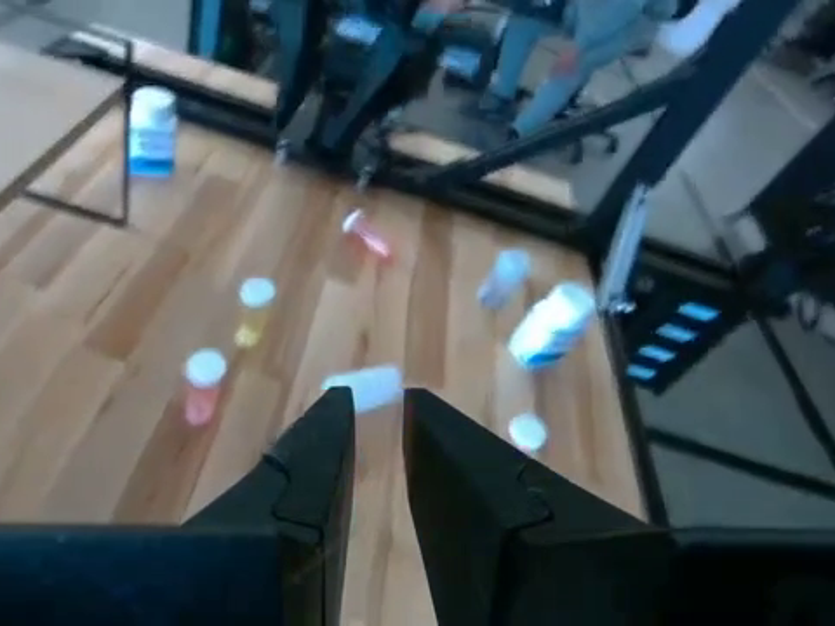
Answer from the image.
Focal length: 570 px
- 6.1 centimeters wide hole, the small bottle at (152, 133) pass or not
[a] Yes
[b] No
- [a] Yes
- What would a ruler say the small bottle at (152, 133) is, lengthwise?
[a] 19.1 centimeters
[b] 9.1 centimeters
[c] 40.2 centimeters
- [b] 9.1 centimeters
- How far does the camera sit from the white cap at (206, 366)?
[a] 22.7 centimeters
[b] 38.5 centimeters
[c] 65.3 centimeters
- [b] 38.5 centimeters
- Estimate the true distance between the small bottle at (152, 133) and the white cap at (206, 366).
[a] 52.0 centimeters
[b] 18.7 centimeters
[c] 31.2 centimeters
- [c] 31.2 centimeters
